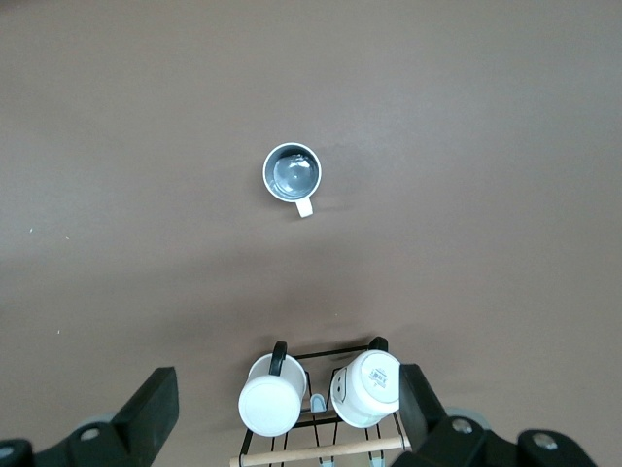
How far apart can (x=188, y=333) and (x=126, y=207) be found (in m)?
0.240

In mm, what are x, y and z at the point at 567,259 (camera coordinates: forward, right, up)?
(628, 428, -41)

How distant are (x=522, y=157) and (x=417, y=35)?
258 mm

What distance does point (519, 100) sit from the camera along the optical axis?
0.596 m

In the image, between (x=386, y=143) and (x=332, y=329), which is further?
(x=332, y=329)

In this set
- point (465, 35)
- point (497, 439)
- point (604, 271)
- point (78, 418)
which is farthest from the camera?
point (78, 418)

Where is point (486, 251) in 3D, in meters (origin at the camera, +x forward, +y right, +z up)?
(0.630, 0.291, -0.028)

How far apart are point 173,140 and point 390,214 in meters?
0.378

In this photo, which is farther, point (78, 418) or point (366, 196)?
point (78, 418)

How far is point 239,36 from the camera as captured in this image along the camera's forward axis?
591 millimetres

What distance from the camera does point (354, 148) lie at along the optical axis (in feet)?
2.010

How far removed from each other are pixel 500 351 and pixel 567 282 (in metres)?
0.163

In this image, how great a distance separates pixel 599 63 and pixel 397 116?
324mm

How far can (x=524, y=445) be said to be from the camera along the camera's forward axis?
0.095 meters

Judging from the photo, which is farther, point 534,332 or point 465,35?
point 534,332

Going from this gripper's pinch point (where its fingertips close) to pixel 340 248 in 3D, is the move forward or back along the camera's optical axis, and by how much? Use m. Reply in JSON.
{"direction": "forward", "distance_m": 0.471}

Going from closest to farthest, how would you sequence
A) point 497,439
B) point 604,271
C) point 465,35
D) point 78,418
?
point 497,439
point 465,35
point 604,271
point 78,418

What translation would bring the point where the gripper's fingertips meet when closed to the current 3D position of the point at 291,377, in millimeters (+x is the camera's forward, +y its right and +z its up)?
(388, -22, -150)

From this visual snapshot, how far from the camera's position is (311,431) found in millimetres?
667

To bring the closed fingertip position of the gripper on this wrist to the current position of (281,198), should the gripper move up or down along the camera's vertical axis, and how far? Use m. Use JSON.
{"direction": "up", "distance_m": 0.114}

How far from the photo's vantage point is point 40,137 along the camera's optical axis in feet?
2.031

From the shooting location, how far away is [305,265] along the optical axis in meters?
0.640

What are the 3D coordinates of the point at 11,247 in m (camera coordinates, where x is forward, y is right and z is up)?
(0.646, -0.524, -0.022)

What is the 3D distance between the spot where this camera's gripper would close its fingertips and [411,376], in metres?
0.055

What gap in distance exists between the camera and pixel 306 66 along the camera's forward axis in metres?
0.596

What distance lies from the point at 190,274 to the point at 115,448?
22.55 inches

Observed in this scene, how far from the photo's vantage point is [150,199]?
2.067 ft
